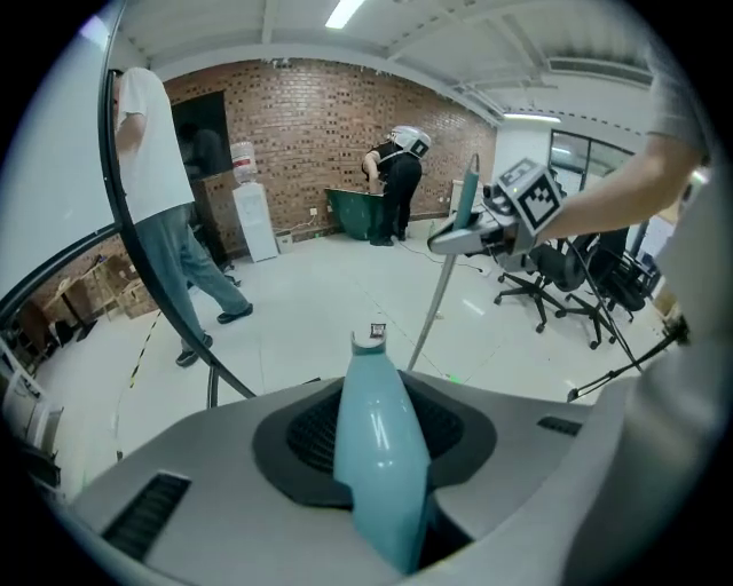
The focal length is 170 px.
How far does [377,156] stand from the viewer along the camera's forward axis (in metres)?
1.608

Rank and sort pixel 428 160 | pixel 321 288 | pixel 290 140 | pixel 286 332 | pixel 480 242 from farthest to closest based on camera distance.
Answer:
1. pixel 428 160
2. pixel 290 140
3. pixel 321 288
4. pixel 286 332
5. pixel 480 242

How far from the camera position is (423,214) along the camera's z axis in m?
3.057

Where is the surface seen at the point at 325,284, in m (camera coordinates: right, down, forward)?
(-0.347, -0.049, 1.375)

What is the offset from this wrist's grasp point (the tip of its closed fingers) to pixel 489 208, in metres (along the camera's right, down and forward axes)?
(0.166, -0.171, 0.095)

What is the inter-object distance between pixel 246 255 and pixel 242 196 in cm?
82.4

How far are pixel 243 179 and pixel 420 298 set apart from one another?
6.511 feet

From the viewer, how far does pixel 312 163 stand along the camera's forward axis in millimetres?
1771

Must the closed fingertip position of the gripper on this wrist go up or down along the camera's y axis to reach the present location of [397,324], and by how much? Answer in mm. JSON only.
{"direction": "down", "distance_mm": 152}

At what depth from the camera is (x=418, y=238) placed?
2258 mm

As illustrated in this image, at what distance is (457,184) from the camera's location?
2947 millimetres

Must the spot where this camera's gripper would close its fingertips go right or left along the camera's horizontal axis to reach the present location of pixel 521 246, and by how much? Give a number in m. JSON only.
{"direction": "right", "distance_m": 0.200}

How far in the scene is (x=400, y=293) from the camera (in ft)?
4.160

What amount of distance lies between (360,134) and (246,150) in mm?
1431

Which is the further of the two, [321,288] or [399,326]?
[321,288]

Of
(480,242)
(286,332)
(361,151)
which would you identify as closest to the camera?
(480,242)

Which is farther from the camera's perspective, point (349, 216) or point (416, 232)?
point (416, 232)

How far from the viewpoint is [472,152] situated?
2808 millimetres

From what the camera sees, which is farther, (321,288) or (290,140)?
(290,140)

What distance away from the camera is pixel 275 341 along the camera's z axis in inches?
35.60

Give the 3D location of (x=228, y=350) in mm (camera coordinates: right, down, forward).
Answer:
(-828, 358, 825)

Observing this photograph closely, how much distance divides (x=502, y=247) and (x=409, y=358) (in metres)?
0.739

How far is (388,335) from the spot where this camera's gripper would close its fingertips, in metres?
0.870

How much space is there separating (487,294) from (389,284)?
80.2cm

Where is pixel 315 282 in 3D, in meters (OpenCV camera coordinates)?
(-0.442, -0.070, 1.401)

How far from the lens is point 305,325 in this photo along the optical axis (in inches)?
39.71

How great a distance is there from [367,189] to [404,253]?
1238 mm
